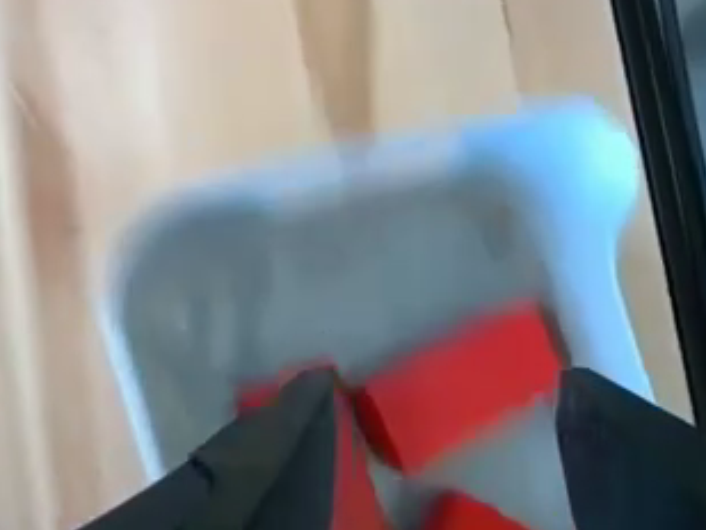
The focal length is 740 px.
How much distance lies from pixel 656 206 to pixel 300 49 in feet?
0.507

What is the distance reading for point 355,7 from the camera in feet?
0.883

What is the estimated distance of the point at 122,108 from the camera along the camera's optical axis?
9.54 inches

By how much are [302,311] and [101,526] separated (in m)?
0.184

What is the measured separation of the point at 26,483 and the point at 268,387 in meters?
0.075

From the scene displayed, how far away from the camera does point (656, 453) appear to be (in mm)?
75

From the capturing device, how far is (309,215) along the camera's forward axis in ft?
0.830

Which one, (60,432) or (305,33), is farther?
(305,33)

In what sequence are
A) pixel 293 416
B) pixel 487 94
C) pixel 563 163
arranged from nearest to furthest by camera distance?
pixel 293 416
pixel 563 163
pixel 487 94

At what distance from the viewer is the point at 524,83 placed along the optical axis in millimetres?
285

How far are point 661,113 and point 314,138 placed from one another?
0.487ft

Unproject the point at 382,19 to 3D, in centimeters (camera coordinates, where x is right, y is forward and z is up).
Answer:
(1.1, 27.2, 9.0)

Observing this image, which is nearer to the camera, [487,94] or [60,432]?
[60,432]

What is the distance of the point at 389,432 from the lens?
216mm

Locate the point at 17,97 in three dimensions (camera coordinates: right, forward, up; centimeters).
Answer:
(-10.3, 23.4, 5.2)

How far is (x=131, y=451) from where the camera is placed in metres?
0.229

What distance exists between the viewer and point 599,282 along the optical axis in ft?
0.741

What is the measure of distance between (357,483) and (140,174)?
0.392 feet

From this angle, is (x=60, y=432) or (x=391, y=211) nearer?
(x=60, y=432)

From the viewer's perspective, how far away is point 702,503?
6.5 centimetres

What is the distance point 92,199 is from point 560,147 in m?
0.144

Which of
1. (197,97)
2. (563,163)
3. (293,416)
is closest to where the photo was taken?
(293,416)

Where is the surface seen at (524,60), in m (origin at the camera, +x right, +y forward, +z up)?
(0.067, 0.286, 0.080)
